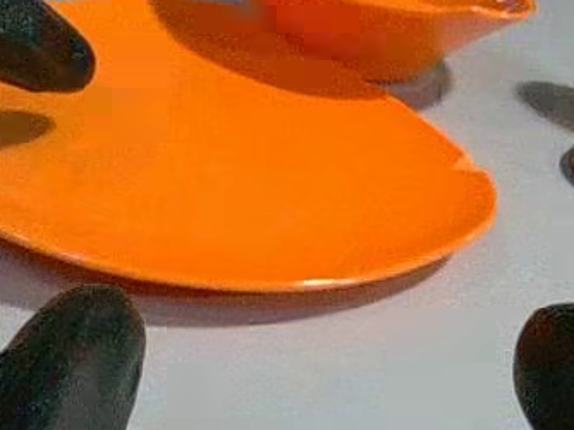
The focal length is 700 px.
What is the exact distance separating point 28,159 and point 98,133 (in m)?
0.035

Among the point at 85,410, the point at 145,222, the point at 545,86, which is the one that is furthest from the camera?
the point at 545,86

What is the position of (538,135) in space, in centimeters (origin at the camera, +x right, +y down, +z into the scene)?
(13.3, -4.1, 37.2)

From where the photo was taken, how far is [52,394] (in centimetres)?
6.8

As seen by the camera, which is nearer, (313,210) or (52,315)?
(52,315)

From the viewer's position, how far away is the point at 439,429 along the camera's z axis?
17.9 centimetres

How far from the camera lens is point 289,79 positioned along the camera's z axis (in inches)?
13.67

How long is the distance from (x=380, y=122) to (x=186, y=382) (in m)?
0.184

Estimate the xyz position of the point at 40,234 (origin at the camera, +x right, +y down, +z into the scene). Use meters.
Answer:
(-0.068, 0.006, 0.191)

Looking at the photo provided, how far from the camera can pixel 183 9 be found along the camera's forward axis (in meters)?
0.366

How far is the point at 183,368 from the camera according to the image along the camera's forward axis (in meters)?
0.178

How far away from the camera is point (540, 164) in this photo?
0.340m

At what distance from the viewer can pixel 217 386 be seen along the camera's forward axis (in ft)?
0.577

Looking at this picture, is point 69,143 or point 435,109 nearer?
point 69,143

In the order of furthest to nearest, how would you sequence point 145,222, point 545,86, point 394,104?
point 545,86 → point 394,104 → point 145,222

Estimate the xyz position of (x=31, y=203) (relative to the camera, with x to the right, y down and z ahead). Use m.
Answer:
(-0.080, -0.003, 0.219)

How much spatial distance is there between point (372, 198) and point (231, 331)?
0.097 metres

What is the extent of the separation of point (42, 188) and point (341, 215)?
0.104 meters

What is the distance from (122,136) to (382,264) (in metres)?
0.117

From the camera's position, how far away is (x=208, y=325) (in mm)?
194

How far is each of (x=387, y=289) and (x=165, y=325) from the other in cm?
7.6

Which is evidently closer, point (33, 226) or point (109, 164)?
point (33, 226)

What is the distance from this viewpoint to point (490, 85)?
425mm
